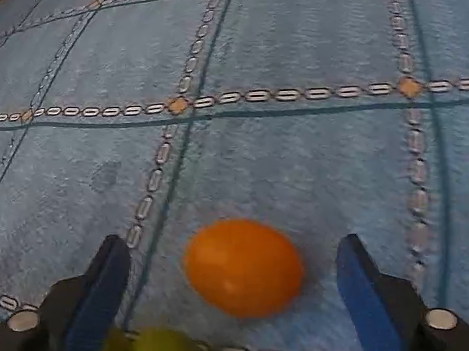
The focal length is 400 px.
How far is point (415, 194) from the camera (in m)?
0.15
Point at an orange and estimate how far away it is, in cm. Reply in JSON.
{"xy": [246, 267], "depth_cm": 12.9}
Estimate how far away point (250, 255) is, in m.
0.13
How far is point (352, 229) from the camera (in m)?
0.15
